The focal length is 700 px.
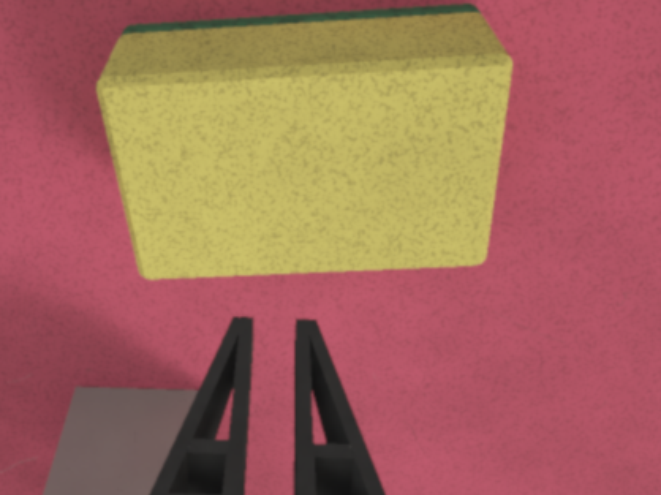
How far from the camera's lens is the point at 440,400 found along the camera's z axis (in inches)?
11.68

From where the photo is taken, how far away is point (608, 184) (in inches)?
9.15

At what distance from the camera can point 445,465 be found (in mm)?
325

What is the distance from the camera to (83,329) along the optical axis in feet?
0.86

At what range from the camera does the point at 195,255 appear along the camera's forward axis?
194mm

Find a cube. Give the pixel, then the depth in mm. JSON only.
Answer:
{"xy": [108, 470], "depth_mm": 253}

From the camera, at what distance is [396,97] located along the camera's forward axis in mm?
167

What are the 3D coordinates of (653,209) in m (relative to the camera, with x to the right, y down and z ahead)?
(0.105, -0.013, 0.240)

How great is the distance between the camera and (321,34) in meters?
0.18

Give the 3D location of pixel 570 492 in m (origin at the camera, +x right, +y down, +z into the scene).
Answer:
(0.108, 0.111, 0.341)

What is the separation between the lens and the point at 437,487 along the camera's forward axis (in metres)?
0.34

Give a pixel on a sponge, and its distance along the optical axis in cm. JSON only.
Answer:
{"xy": [307, 139], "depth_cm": 17.3}
